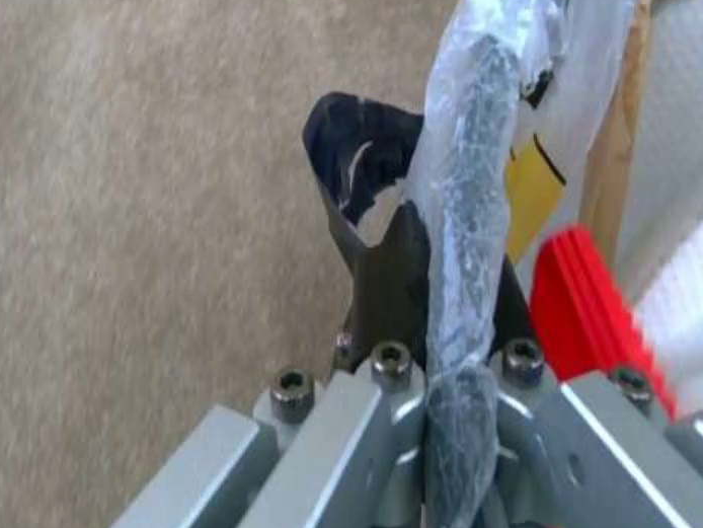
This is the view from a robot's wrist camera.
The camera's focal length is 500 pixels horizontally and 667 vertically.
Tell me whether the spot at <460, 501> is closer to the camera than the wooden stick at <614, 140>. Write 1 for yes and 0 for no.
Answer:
1
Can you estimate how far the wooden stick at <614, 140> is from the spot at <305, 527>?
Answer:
About 0.138 m apart.
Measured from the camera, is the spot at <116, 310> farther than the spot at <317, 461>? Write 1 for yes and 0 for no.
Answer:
1
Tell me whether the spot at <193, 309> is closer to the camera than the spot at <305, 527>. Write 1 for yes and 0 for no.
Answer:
0
